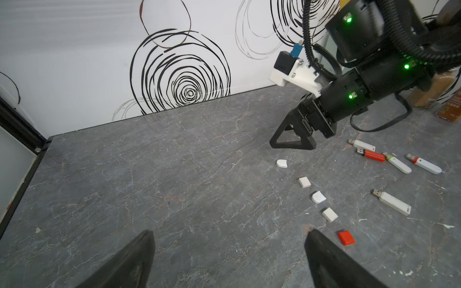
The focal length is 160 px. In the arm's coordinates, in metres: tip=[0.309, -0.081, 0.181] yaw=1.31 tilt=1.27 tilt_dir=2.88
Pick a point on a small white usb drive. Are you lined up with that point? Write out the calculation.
Small white usb drive: at (394, 161)
Going straight down, the gripper lands at: (230, 285)
Error right in the image ≈ 0.360 m
Error up in the image ≈ 0.197 m
Image right, in the arm's axes = (cos(yaw), sin(yaw)) = (cos(1.31), sin(1.31)) = (0.258, 0.966)
Image up, in the arm's axes = (-sin(yaw), cos(yaw)) = (-0.966, 0.258)
Move = error right × image right + error up × image up = 0.360 × (0.258, 0.966) + 0.197 × (-0.966, 0.258) = (-0.097, 0.399) m
New position = tip + move = (0.309, -0.081) + (-0.097, 0.399) = (0.212, 0.318) m
Distance to move = √((-0.097)² + 0.399²) = 0.411 m
Lined up (within 0.02 m)? 0.411 ≥ 0.02, so no
